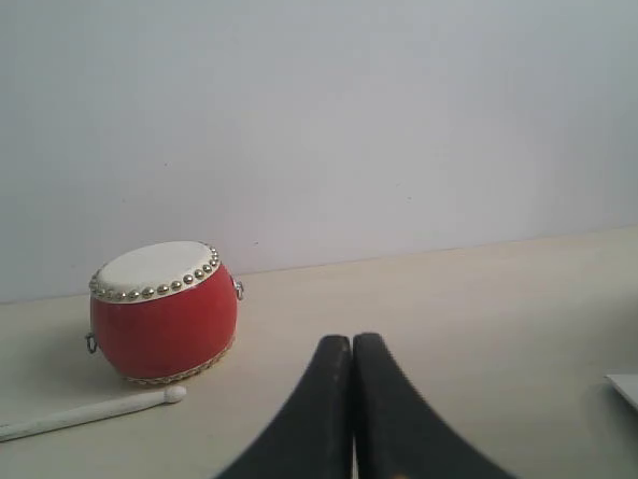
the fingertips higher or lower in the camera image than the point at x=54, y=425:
higher
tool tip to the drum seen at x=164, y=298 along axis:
32.2 centimeters
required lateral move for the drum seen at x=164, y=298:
left
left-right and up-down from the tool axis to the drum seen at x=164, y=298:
15.7 centimeters to the left and 15.3 centimeters down
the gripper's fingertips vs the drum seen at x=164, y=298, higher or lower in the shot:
lower
